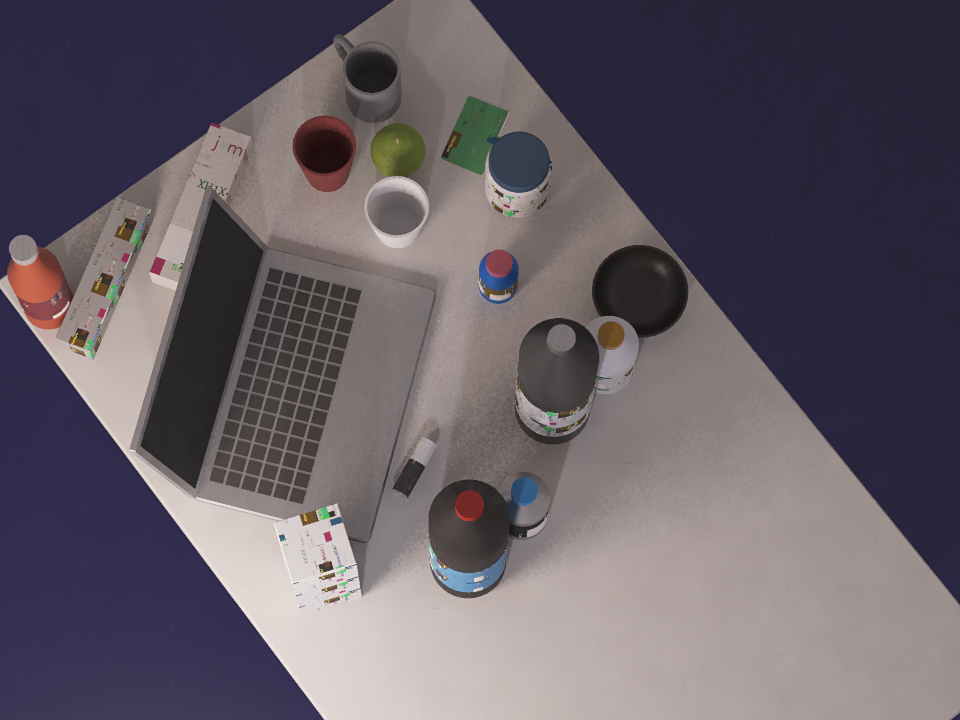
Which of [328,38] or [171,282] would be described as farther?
[328,38]

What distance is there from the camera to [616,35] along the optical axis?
15.332 ft

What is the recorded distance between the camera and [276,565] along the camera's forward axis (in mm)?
3530

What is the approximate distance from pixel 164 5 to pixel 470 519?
5.491ft

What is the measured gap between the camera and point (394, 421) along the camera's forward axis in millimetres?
3562

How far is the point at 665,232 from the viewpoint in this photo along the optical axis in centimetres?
459.5

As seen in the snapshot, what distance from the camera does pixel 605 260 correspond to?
3.60m

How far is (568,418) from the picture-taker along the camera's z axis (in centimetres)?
345.4

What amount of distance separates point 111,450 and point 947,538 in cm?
122.5

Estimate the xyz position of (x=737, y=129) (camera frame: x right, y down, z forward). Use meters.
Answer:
(0.388, -0.347, 4.637)

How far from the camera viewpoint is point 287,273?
141.93 inches

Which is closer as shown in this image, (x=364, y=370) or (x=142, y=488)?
(x=364, y=370)

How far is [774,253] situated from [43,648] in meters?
1.22

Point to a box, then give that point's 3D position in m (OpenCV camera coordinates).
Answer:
[209,172], at (-0.317, -0.220, 3.607)

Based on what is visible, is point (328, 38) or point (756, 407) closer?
point (756, 407)

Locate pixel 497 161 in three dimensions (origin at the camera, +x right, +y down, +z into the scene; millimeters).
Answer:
(20, -228, 3546)

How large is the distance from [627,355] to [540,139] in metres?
0.33

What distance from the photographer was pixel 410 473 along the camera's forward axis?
3.54m
